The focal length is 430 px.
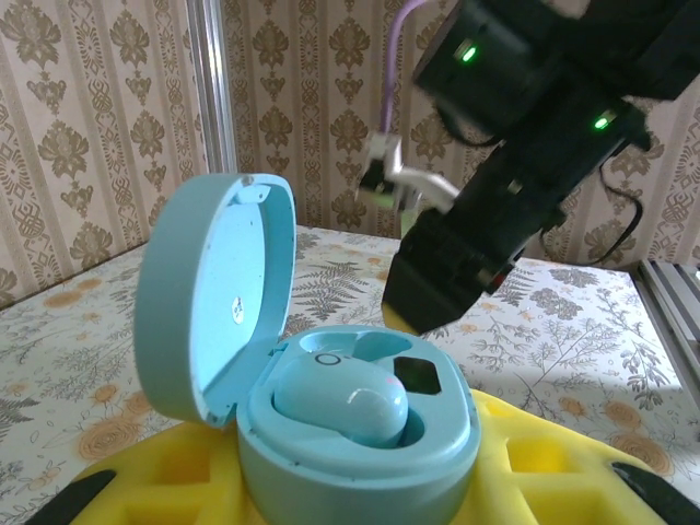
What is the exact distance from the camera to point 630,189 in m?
0.596

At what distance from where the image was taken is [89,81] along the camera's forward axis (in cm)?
56.6

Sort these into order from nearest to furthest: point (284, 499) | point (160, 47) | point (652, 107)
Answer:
1. point (284, 499)
2. point (652, 107)
3. point (160, 47)

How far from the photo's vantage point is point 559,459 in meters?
0.070

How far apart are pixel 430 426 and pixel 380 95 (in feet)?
2.211

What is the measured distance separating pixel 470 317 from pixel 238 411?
442mm

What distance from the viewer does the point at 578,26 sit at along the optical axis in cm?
22.3

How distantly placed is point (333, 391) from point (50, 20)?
2.148ft

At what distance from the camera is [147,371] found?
6.3 cm

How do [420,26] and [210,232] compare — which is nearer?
[210,232]

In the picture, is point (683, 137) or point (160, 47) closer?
point (683, 137)

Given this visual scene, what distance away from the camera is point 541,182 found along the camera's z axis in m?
0.252

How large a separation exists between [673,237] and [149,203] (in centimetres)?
79.6

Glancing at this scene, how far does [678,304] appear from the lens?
0.511 m

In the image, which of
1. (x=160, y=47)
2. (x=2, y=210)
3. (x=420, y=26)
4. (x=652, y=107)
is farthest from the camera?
(x=160, y=47)

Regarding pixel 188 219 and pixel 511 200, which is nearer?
pixel 188 219

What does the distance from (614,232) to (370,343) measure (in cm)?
65.0

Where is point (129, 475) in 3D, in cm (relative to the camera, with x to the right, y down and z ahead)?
(-3.4, 3.2, 6.4)

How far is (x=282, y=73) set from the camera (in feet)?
2.357

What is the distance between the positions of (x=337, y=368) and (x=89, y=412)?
0.366 metres

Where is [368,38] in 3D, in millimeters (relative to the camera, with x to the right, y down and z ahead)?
(22, -343, 648)

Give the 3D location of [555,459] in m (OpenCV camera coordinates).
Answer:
(0.034, 0.033, 0.071)

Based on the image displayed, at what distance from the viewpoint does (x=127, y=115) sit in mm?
628
